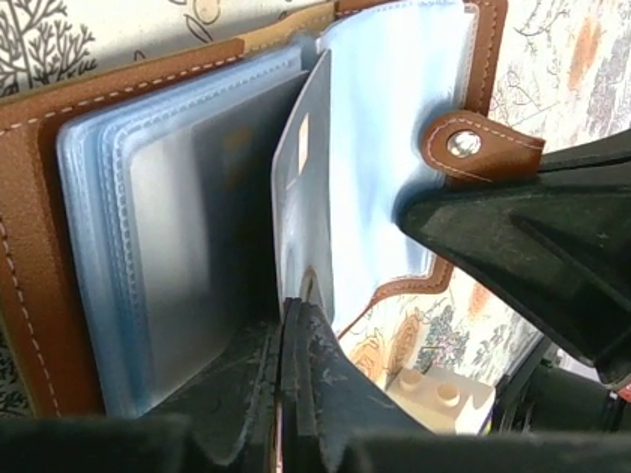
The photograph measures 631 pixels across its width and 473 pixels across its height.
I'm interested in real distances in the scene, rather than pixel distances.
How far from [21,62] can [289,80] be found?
0.060 meters

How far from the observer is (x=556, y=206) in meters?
0.197

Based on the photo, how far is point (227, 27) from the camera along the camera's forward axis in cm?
12.8

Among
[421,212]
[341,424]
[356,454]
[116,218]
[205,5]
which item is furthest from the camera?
[421,212]

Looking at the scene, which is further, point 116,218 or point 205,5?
point 205,5

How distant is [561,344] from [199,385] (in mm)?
157

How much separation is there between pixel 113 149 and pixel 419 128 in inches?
4.64

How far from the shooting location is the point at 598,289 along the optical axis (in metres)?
0.206

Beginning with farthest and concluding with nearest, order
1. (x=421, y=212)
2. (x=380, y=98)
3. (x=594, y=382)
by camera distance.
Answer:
(x=594, y=382) → (x=421, y=212) → (x=380, y=98)

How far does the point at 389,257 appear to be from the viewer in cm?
21.4

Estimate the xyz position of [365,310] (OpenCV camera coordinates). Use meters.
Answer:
(0.016, 0.024, 0.215)

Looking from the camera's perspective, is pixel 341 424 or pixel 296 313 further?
pixel 296 313

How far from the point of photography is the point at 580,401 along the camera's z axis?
0.524 metres

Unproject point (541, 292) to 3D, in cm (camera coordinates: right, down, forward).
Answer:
(7.4, 1.8, 21.5)

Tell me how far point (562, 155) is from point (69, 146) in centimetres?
16.8

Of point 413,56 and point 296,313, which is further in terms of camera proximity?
point 413,56

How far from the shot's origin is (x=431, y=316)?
297mm

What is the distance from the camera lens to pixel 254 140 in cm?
13.2

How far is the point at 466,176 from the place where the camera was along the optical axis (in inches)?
8.17

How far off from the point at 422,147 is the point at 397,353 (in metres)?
0.105

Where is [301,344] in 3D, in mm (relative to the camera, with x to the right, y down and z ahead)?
(-2, 18, 109)

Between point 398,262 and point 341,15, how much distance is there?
91 millimetres

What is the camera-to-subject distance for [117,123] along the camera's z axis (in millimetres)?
95
